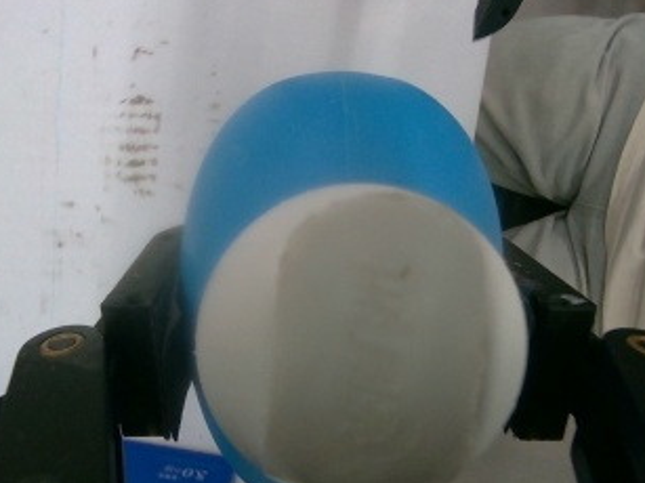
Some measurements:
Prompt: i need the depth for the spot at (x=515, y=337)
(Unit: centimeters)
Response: 6.6 centimeters from the camera.

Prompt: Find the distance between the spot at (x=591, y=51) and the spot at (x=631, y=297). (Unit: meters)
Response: That's roughly 0.227 meters.

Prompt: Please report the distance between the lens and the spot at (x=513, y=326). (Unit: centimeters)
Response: Somewhere near 6.6 centimeters.

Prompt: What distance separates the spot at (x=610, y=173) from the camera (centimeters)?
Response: The spot at (x=610, y=173) sits about 44.8 centimeters away.

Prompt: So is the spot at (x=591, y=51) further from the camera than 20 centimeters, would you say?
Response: yes

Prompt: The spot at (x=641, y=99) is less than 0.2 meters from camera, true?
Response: no

